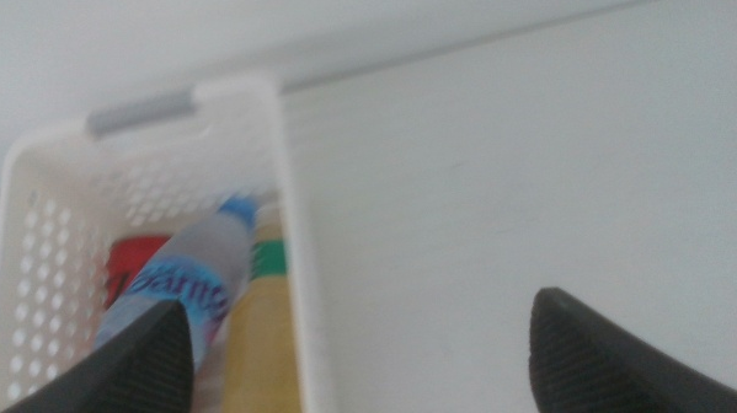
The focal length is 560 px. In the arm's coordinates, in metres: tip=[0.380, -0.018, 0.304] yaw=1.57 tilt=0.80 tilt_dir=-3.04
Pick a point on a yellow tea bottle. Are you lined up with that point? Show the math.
Yellow tea bottle: at (262, 338)
Going straight down, the gripper lands at: (406, 410)
Gap right in the picture: about -0.086 m
Gap up in the picture: about 0.043 m
Picture right, in the arm's axes = (cos(yaw), sin(yaw)) = (cos(1.57), sin(1.57)) = (0.001, 1.000)
Picture up, in the arm's axes = (-sin(yaw), cos(yaw)) = (-1.000, 0.001)
Move = gap right * picture right + gap up * picture up = -0.086 * (0.001, 1.000) + 0.043 * (-1.000, 0.001) = (-0.043, -0.086) m
New position = tip + move = (0.380, -0.018) + (-0.043, -0.086) = (0.337, -0.104) m
Distance to move = sqrt((-0.043)^2 + (-0.086)^2) = 0.096 m
Lined up (within 0.02 m)? 0.096 >= 0.02, so no
